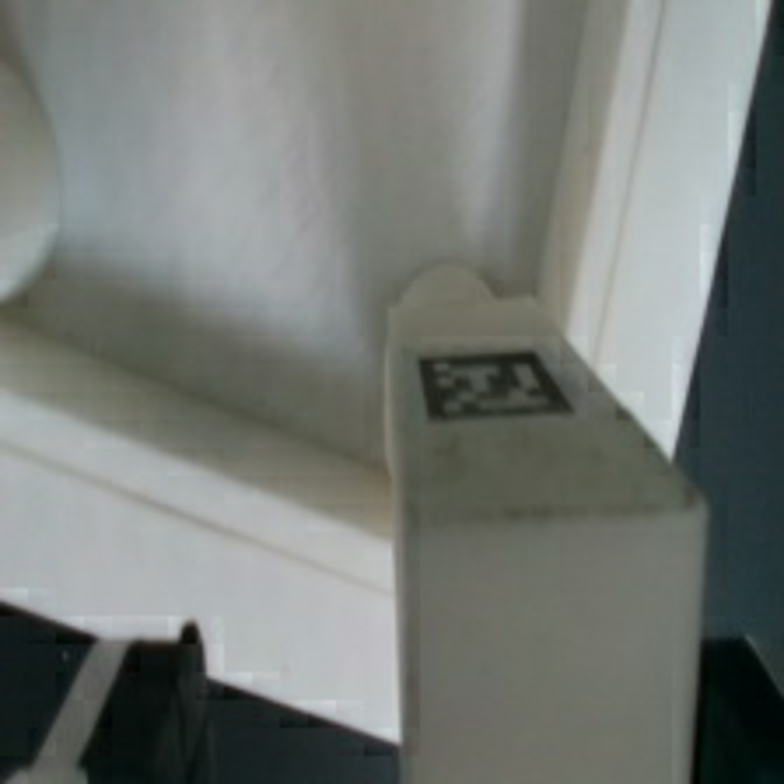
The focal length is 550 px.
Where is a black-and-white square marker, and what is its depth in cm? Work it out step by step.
Location: (484, 386)
Edge pixels: (425, 389), (555, 382)
Apparent span = √((555 - 425)² + (389 - 382)²) = 130 px
Actual span ≈ 1.9 cm
Depth = focal length · actual span / apparent span = 550 · 1.9 / 130 = 8.0 cm
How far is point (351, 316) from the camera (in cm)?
14.1
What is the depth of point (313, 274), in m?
0.14
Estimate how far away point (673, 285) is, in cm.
11.6
